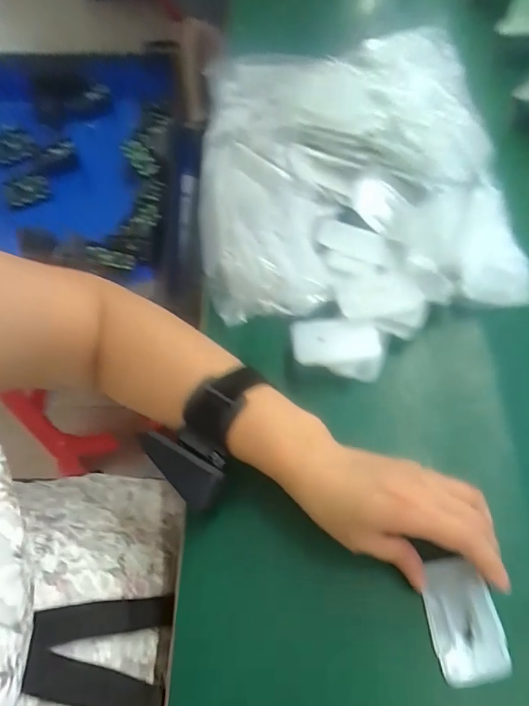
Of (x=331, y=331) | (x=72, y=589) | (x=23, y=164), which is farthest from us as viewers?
(x=23, y=164)

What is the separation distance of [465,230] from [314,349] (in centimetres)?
17.0

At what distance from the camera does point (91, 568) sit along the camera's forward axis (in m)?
0.310

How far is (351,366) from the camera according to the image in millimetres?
345

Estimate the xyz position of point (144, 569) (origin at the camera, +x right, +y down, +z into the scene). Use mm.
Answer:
(-98, 179, 343)

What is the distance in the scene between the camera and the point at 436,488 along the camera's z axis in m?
0.238

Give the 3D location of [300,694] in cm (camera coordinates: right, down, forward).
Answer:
(3.3, 31.8, 35.3)

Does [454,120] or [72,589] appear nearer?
[72,589]

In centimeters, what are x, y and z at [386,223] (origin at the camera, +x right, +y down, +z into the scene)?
(11.7, -11.7, 41.9)

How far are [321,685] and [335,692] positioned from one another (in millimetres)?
15

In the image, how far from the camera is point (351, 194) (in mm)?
426

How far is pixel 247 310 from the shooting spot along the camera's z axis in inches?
15.16

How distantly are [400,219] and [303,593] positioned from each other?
371 millimetres

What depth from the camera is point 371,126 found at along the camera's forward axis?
422 millimetres

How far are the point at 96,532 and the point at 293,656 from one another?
0.219m

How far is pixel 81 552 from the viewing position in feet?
1.047

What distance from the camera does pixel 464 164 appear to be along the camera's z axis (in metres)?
0.407

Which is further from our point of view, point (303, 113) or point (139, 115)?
point (139, 115)

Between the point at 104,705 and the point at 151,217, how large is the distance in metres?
0.596

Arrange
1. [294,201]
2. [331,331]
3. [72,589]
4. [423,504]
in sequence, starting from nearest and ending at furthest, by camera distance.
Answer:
1. [423,504]
2. [72,589]
3. [331,331]
4. [294,201]

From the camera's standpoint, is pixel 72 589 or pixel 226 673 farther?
pixel 226 673

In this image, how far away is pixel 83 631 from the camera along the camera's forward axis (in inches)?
10.57

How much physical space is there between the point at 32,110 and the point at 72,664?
0.846 metres
